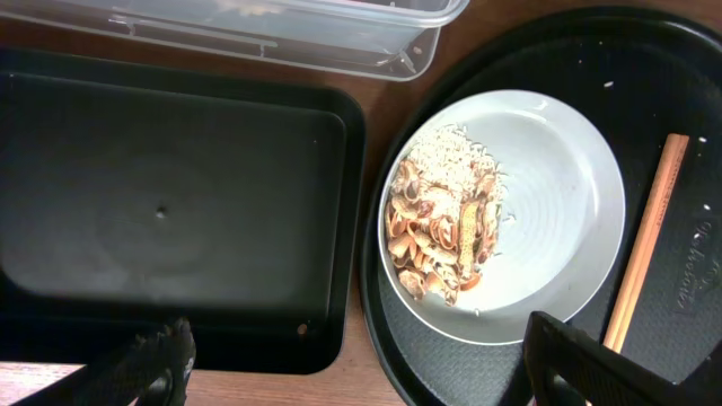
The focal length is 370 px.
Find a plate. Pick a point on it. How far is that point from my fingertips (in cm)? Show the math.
Where the fingertips would meet: at (358, 333), depth ~ 9.5 cm
Plate: at (547, 266), depth ~ 29.0 cm
Ahead = object depth - fingertip depth = 29.0 - 9.5 = 19.5 cm
Right of the fingertips ~ 14.8 cm
Down from the fingertips ~ 1.6 cm
Total distance = sqrt(ahead**2 + right**2 + down**2) = sqrt(19.5**2 + 14.8**2 + 1.6**2) = 24.5 cm
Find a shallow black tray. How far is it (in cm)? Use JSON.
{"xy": [182, 173], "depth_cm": 25.5}
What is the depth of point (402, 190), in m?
0.260
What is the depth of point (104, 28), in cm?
23.8
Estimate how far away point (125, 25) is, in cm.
23.8
